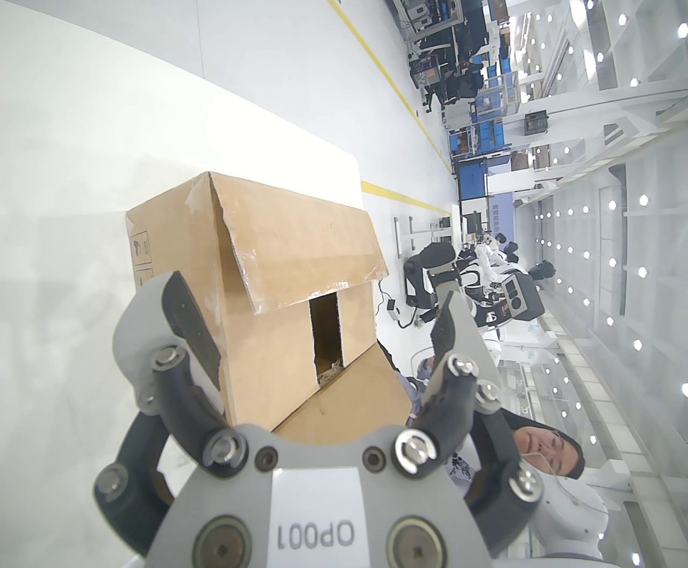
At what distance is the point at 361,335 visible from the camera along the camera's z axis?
0.399 m

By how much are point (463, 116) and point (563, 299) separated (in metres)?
5.334

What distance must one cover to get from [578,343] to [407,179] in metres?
6.087

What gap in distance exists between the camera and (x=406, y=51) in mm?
4071

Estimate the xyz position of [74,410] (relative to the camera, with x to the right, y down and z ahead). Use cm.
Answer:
(-24.9, 12.8, 23.4)

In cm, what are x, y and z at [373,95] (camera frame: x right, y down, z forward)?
(50.6, -199.9, 271.1)

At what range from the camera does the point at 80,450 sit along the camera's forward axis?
23.4 cm

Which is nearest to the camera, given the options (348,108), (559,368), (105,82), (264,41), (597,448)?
(105,82)

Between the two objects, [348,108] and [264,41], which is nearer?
[264,41]

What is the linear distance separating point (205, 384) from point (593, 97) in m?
7.709

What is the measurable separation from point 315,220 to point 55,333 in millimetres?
281

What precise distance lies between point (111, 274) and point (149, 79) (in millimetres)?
247

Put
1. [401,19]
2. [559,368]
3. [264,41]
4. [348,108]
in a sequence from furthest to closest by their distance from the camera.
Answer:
1. [559,368]
2. [401,19]
3. [348,108]
4. [264,41]

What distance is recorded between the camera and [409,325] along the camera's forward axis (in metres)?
3.579

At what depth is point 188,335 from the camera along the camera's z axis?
0.091 metres

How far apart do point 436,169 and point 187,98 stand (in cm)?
635.8

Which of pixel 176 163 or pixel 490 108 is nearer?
pixel 176 163

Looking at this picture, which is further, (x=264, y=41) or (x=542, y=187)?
(x=542, y=187)

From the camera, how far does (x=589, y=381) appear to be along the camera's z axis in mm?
5082

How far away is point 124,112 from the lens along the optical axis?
0.912 feet

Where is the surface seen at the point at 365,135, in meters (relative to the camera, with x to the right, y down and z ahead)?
(0.375, -1.427, 2.495)

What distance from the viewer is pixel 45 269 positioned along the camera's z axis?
0.221 metres

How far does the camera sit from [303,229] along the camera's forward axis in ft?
0.908
